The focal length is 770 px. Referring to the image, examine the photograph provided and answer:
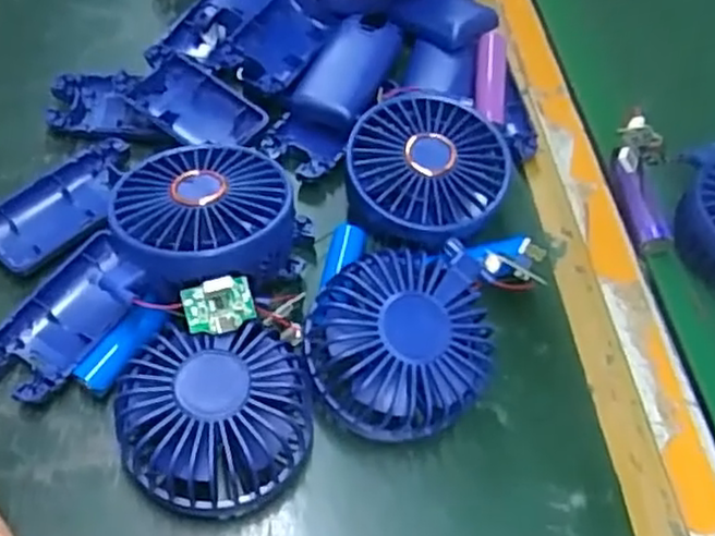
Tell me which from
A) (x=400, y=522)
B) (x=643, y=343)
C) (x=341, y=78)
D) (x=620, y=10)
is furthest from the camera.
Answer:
(x=620, y=10)

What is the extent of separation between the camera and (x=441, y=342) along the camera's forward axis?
0.347 m

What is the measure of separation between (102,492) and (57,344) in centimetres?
8.0

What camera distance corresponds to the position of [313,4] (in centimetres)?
50.8

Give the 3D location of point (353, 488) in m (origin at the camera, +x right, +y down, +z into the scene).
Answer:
(-0.002, 0.101, 0.352)

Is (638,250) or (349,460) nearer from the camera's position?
(349,460)

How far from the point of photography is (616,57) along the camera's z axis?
1.039m

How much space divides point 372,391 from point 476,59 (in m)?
0.258

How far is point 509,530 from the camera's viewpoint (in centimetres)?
34.8

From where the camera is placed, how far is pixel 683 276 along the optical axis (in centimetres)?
45.0

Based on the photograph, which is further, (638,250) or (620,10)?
(620,10)

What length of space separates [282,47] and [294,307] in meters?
0.187

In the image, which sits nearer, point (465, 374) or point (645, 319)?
point (465, 374)

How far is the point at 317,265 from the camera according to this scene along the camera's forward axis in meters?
0.432

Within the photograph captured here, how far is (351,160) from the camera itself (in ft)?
1.317

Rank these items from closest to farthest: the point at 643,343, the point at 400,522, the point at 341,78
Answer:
the point at 400,522
the point at 643,343
the point at 341,78

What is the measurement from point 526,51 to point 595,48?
575 mm

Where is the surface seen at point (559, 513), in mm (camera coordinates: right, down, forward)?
(92, 112, 354)

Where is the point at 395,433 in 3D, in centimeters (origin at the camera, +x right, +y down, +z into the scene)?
(1.7, 7.6, 35.3)

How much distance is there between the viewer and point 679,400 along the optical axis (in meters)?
0.391

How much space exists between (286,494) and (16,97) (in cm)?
29.4

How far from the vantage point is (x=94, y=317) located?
15.03 inches

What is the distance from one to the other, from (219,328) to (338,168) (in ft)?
0.502
